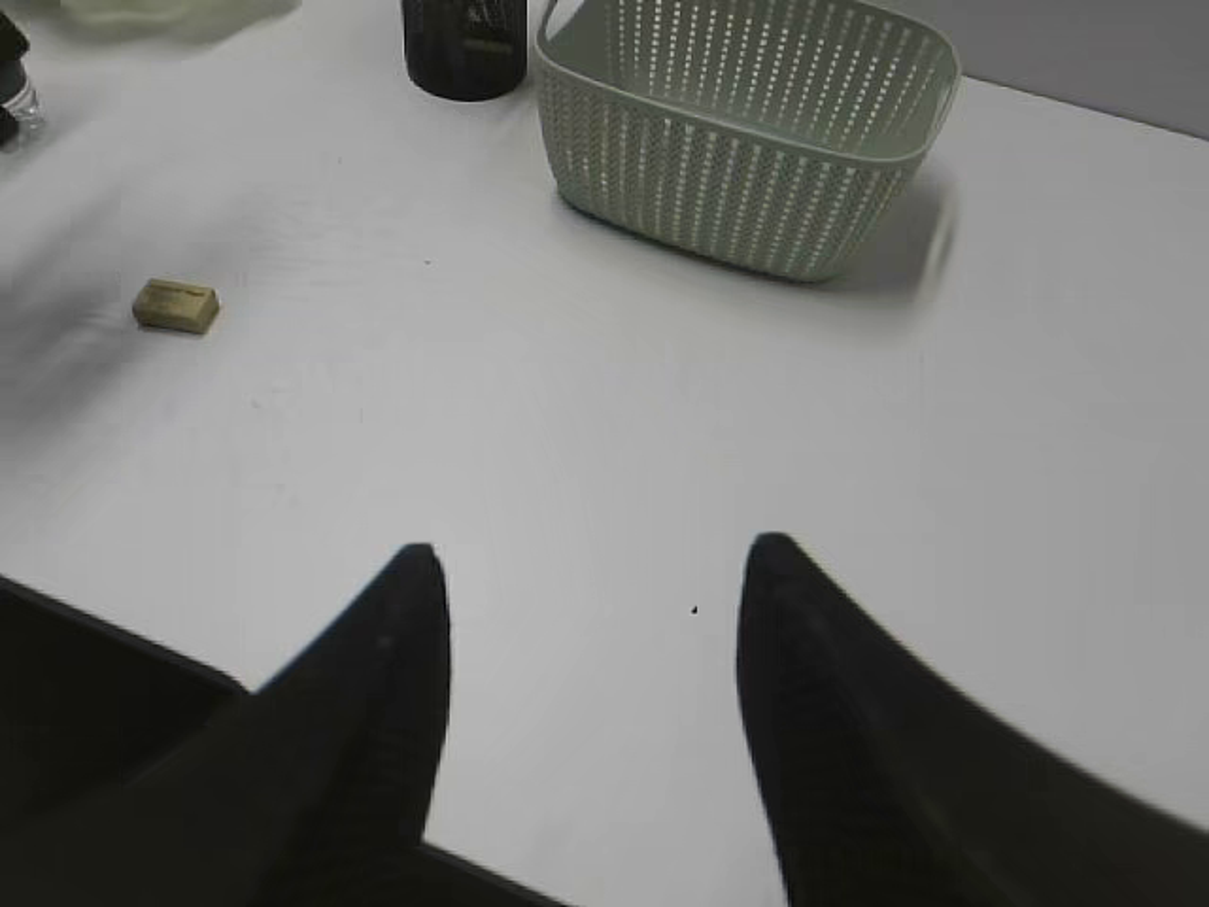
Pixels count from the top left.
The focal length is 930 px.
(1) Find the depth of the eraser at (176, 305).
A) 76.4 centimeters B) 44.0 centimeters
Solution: B
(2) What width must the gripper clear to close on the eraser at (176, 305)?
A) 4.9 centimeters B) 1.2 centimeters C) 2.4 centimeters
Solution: C
